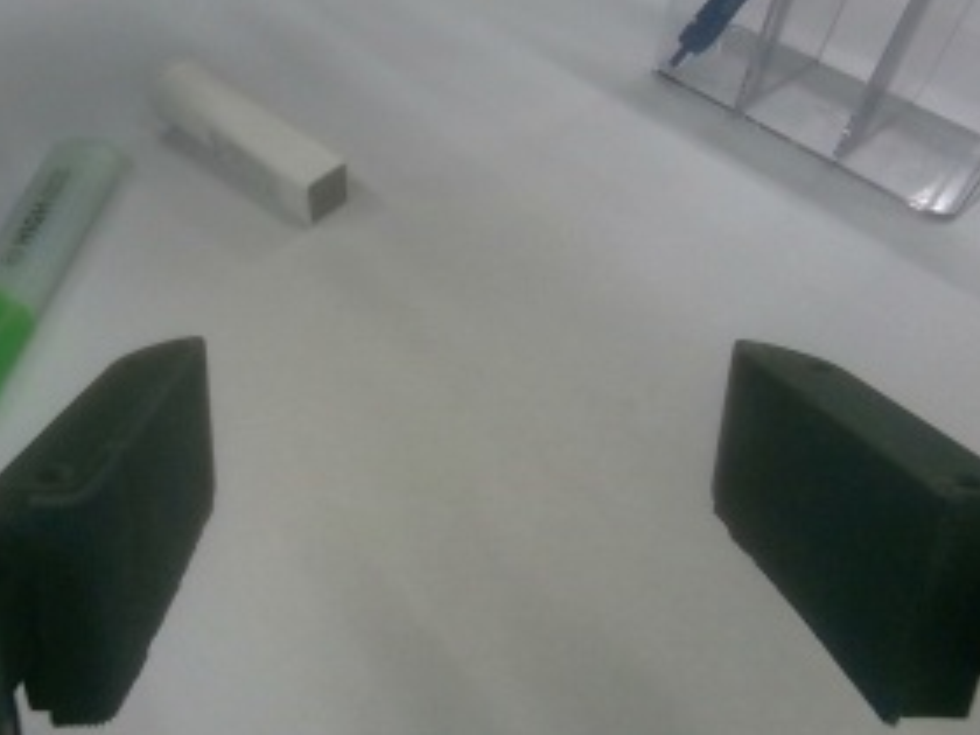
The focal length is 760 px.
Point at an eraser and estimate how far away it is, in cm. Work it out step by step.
Position in the image: (257, 148)
Opposite edges: (231, 167), (269, 112)
Span in the image = sqrt((269 - 231)**2 + (167 - 112)**2) = 67 px
True span ~ 2.4 cm
Depth = focal length * true span / span in the image = 760 * 2.4 / 67 = 27.2 cm
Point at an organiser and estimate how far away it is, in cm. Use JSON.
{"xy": [883, 57], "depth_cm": 24.1}
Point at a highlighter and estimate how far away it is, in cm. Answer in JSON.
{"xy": [12, 285], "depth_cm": 23.6}
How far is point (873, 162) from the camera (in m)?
0.262
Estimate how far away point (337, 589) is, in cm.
18.3
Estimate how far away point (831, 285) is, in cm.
23.9
